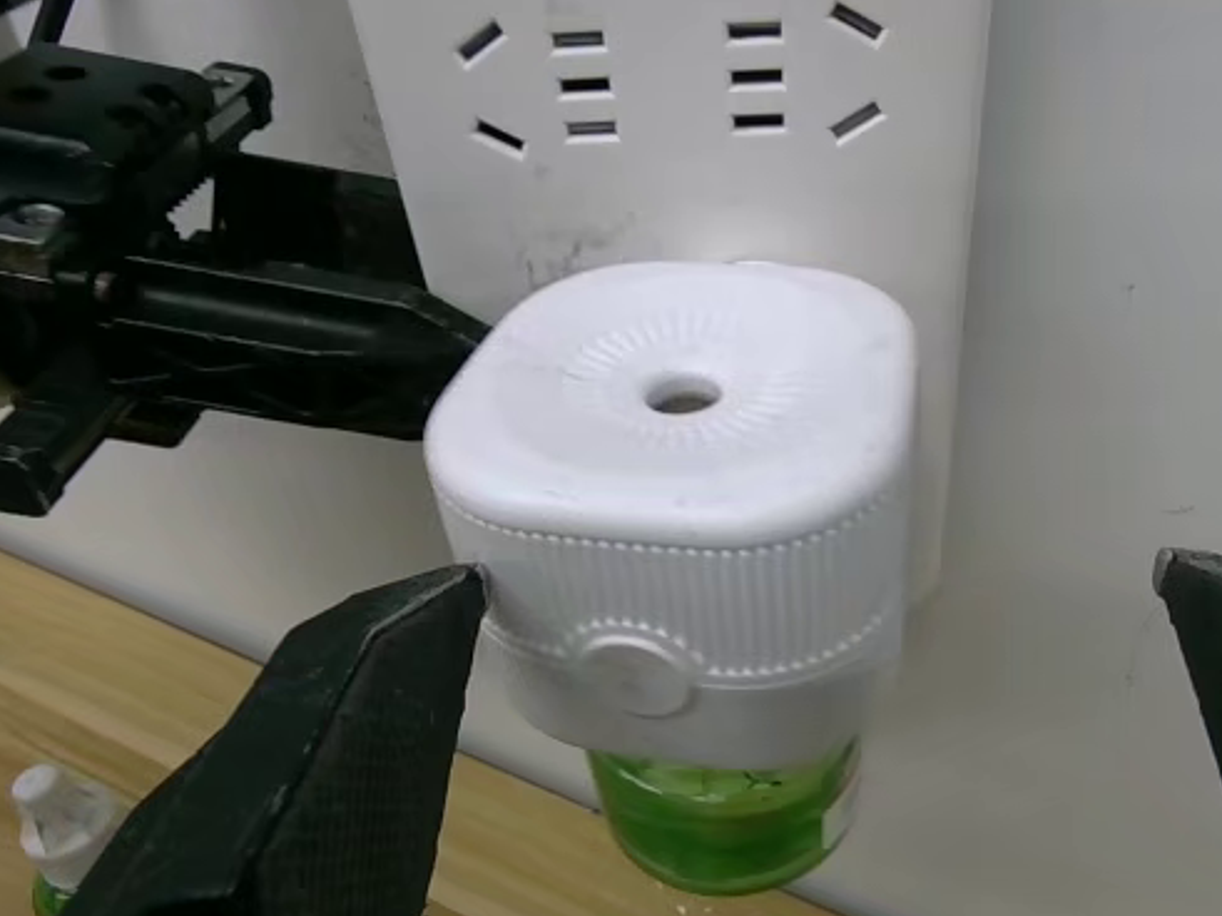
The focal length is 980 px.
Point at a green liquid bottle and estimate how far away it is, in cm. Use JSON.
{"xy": [722, 832], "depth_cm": 13.5}
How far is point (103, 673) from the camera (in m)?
0.416
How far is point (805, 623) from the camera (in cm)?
10.4
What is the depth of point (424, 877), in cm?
8.5
